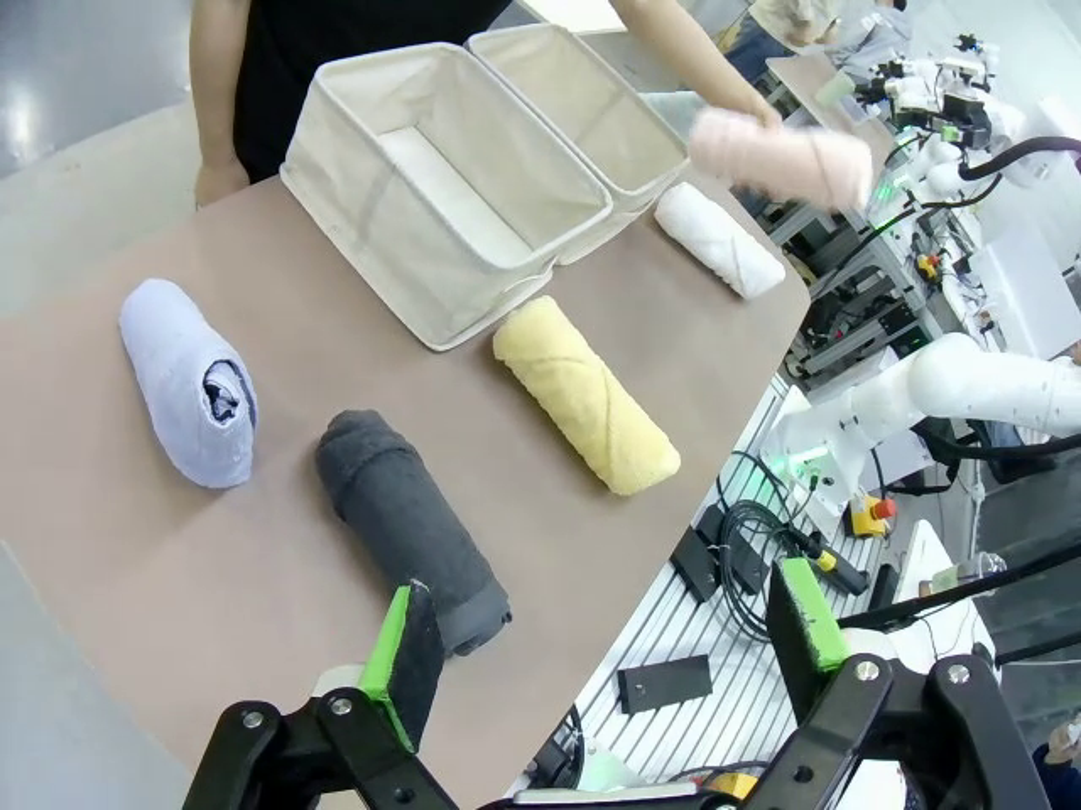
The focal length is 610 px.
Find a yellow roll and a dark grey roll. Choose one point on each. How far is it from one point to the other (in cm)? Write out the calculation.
Yellow roll: at (613, 434), depth ≈ 58.9 cm
Dark grey roll: at (384, 493), depth ≈ 44.3 cm
Gap across the image ≈ 19.1 cm
Depth gap = 58.9 − 44.3 = 14.6 cm
Distance = √(gap across the image² + depth gap²) = √(19.1² + 14.6²) = 24.0 cm
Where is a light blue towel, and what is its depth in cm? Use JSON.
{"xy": [193, 378], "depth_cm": 29.4}
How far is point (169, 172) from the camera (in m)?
1.43
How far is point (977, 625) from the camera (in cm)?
113.3
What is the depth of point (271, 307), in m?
0.53
